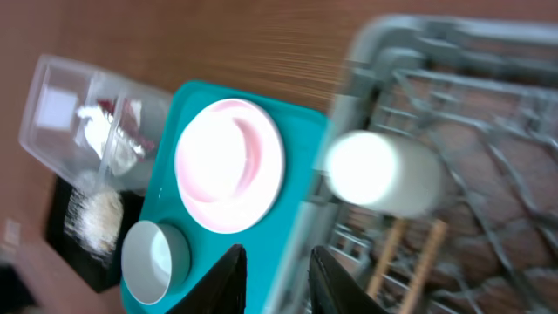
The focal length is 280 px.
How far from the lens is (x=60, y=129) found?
61.2 centimetres

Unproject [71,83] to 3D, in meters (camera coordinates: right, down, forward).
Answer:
(-0.440, -0.156, 0.602)

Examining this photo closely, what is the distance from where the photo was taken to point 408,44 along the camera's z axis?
22.9 cm

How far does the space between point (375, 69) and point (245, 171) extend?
0.210 m

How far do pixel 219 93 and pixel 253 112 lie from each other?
88 mm

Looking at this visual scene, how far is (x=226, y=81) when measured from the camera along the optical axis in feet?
1.451

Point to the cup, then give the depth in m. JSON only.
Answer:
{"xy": [383, 173], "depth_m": 0.204}

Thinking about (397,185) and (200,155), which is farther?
(200,155)

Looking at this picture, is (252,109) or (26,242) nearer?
(252,109)

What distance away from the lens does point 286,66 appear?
1.275 feet

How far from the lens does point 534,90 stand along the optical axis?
0.233 meters

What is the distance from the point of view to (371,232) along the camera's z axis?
0.296m

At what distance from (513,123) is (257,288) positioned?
1.092ft

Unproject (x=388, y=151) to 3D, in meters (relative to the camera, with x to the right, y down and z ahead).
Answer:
(0.081, -0.003, 0.204)

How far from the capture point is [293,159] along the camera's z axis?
14.39 inches

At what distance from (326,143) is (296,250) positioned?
0.317ft

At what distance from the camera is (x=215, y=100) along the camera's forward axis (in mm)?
443

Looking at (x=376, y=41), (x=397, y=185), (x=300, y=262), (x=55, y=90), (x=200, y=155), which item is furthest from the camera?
(x=55, y=90)
